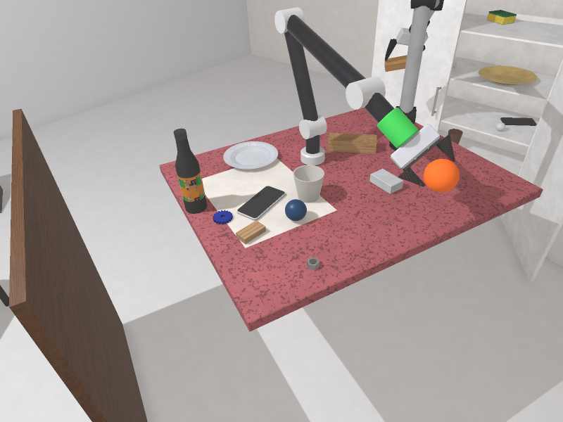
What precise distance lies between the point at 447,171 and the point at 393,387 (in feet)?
2.855

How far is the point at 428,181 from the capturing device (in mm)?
830

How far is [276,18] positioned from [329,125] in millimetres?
459

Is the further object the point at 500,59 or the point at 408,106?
the point at 500,59

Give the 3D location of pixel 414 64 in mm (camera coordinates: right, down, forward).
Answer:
(378, -418, 1139)

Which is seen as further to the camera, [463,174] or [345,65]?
[463,174]

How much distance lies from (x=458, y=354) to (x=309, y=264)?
0.882 metres

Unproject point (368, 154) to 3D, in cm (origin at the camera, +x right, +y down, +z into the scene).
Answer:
(28.1, -18.3, 129.3)

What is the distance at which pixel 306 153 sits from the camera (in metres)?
1.245

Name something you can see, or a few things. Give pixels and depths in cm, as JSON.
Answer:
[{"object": "cup", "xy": [308, 188], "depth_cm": 106.2}, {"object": "block", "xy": [250, 232], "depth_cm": 98.7}, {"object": "phone", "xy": [261, 202], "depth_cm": 109.7}, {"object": "bottle", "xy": [188, 175], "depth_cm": 101.0}]

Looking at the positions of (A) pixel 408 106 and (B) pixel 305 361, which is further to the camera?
(B) pixel 305 361

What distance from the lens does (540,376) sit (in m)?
1.361

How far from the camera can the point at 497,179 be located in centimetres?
115.1

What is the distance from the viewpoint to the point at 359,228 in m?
1.010

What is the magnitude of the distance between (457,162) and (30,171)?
3.755 ft

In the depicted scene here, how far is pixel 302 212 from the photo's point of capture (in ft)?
3.312

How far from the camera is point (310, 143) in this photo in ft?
3.998

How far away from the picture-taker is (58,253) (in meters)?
0.847
